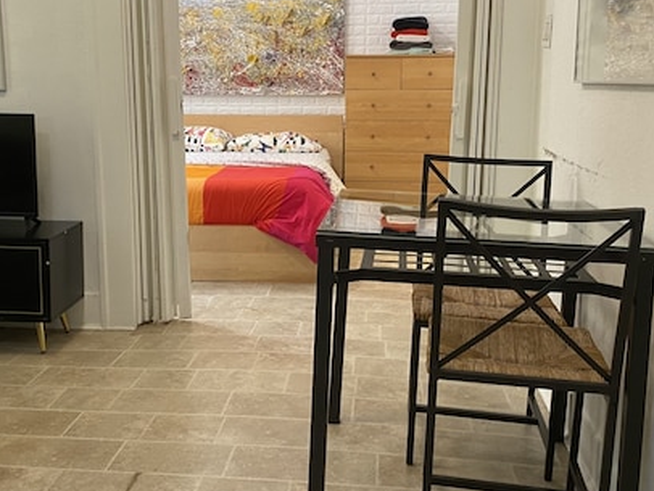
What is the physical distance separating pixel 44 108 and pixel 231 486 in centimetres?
207

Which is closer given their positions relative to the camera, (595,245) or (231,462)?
(595,245)

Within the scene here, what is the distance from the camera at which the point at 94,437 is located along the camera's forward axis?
2.55m

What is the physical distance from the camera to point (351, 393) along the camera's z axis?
2963mm

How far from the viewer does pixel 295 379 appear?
307 cm

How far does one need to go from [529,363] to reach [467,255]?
0.30 m

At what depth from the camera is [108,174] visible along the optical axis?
346cm

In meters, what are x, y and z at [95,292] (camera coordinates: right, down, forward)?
(-1.11, 0.22, 3.60)

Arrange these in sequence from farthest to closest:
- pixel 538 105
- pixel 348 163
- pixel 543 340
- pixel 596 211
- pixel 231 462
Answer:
pixel 348 163
pixel 538 105
pixel 231 462
pixel 543 340
pixel 596 211

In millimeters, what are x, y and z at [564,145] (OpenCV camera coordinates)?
(847, -359, 2717)

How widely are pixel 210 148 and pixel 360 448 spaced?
3752 millimetres

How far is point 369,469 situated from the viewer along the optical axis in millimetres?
2399

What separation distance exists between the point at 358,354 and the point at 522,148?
116 centimetres

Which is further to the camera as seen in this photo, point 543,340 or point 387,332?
point 387,332

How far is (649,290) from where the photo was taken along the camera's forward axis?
1.77 metres

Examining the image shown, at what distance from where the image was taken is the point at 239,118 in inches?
247

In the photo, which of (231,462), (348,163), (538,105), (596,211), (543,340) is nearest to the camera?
(596,211)

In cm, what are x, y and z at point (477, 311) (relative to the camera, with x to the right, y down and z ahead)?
(44, 19, 224)

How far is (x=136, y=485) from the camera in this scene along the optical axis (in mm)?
2260

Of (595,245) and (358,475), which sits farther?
(358,475)

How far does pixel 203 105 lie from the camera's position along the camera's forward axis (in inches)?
251

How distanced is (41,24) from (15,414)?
5.77 feet

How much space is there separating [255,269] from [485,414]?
87.2 inches
